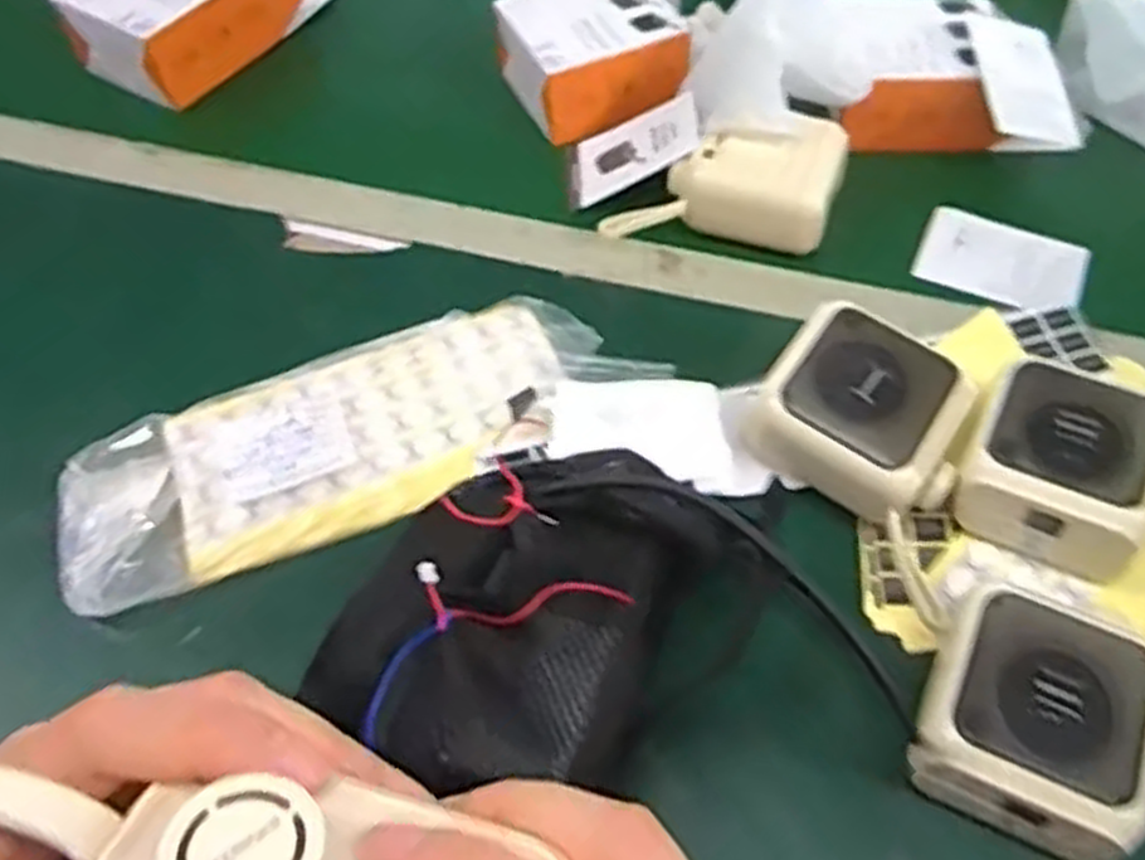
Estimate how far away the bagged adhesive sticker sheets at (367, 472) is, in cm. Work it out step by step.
Edges: (56, 574), (670, 364)
True span ≈ 35.1 cm
Span in the image = sqrt((670 - 56)^2 + (574 - 364)^2) = 649 px
Focal length ≈ 980 px
Distance from the camera = focal length * true span / span in the image = 980 * 35.1 / 649 = 53.0 cm
